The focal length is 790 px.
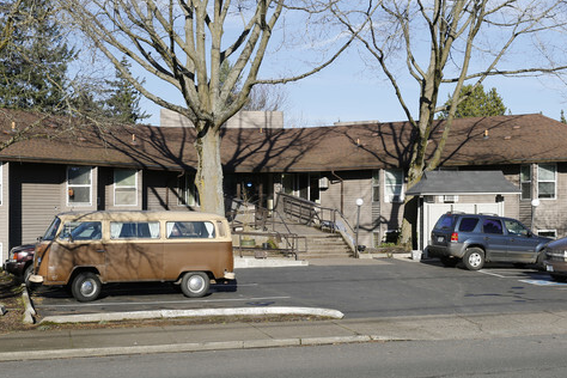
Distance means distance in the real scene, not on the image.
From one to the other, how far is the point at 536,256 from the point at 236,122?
21600 millimetres

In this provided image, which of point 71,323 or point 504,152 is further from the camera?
point 504,152

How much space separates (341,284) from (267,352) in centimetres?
916

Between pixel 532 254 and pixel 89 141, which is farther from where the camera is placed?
pixel 89 141

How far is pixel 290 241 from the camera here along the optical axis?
104 ft

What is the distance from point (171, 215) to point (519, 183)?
20.5 m

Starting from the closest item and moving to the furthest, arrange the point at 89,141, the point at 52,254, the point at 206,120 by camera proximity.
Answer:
the point at 52,254 < the point at 206,120 < the point at 89,141

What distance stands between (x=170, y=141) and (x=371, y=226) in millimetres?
10263

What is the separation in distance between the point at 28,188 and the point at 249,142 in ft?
42.7

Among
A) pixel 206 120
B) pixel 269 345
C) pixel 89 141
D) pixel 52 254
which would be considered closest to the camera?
pixel 269 345

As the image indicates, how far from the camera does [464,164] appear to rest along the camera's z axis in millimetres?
34459

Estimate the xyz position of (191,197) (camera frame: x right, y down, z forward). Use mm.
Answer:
(-4186, 407, 36296)

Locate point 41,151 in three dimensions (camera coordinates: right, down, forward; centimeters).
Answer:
(-883, -138, 2909)

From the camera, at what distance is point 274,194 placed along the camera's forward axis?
37.7m

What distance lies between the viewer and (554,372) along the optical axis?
10.8m

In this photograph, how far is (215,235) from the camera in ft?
61.9

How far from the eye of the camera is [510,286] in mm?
21637

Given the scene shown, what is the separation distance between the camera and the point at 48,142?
98.9ft

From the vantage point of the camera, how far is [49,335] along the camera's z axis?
14.0 m

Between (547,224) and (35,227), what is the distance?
2140 centimetres

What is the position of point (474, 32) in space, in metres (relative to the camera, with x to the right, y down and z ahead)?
(7.63, -6.24, 31.03)

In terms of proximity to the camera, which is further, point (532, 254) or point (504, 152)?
point (504, 152)

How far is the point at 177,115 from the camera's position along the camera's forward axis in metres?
42.9
